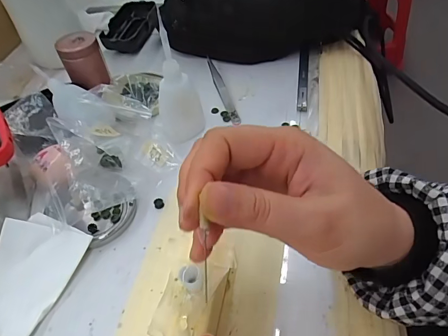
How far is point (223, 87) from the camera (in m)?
0.422
